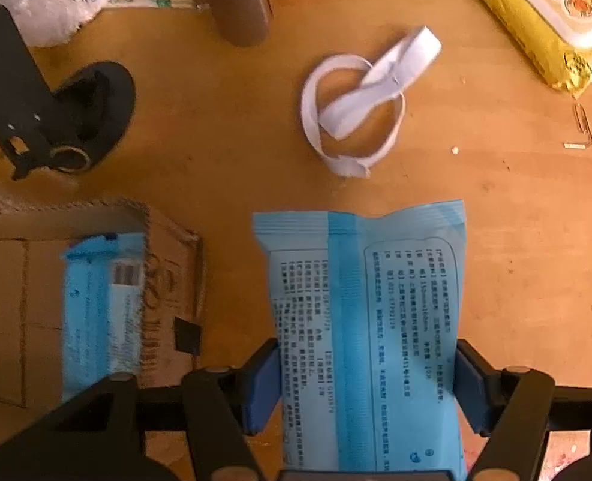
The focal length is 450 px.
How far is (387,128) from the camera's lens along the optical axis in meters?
0.260

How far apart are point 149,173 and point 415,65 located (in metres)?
0.183

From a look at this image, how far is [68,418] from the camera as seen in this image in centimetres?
7.1

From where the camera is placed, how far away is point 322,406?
0.118 metres

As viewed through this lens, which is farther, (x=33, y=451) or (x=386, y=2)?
(x=386, y=2)

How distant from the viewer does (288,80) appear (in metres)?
0.281

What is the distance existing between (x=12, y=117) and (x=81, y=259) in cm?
10.3

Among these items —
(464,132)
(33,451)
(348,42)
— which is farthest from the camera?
(348,42)

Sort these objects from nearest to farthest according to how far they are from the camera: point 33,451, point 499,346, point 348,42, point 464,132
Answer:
point 33,451 → point 499,346 → point 464,132 → point 348,42

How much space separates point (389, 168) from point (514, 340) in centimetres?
12.6

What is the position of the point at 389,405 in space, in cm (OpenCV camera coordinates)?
(2.5, 4.6, 11.5)

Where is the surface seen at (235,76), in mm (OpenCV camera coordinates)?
(-44, -111, 289)

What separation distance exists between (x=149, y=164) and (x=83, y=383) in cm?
15.0

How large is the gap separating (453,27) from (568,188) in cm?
13.5

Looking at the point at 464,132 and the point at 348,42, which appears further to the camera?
the point at 348,42

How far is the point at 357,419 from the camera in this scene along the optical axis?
0.116 metres

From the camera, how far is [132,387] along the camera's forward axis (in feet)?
0.277

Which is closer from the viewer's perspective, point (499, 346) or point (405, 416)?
point (405, 416)

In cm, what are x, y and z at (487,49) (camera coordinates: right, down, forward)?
(12.5, -13.0, 26.0)

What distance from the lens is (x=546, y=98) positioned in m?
0.248

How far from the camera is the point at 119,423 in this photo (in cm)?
7.1

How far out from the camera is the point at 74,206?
0.210m

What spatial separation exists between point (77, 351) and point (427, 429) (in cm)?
22.8
